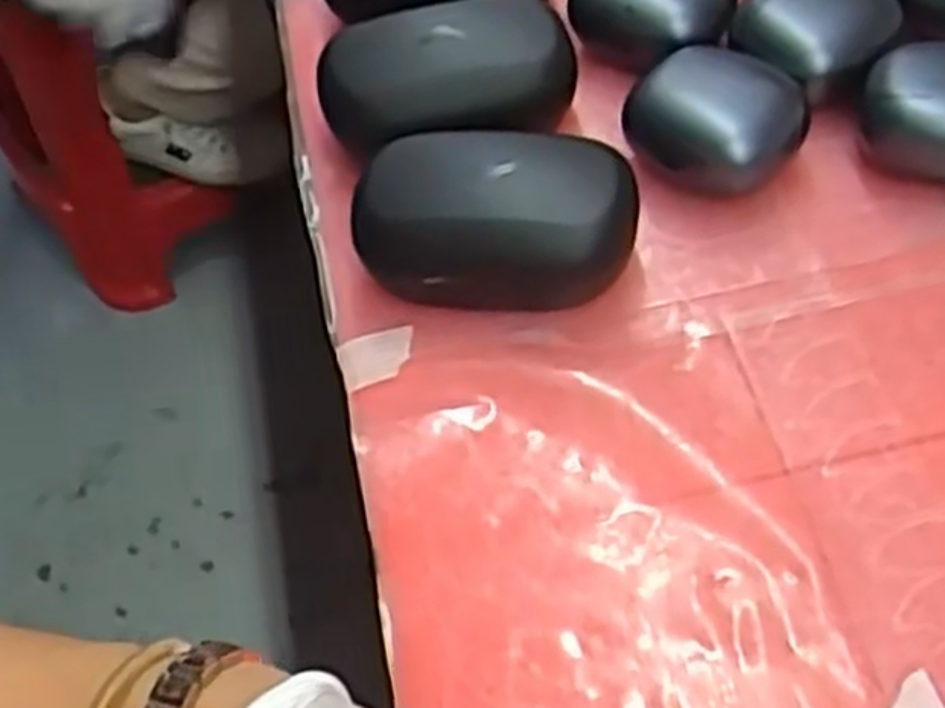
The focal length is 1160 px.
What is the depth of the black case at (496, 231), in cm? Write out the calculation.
Edge pixels: (351, 220), (638, 220)
Real size ≈ 8.9 cm
Apparent size = 638 - 351 = 287 px
Depth = focal length × real size / apparent size = 1160 × 8.9 / 287 = 36.0 cm
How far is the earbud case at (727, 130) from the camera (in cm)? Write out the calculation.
Edge pixels: (621, 121), (809, 121)
Real size ≈ 6.4 cm
Apparent size = 809 - 621 = 188 px
Depth = focal length × real size / apparent size = 1160 × 6.4 / 188 = 39.5 cm
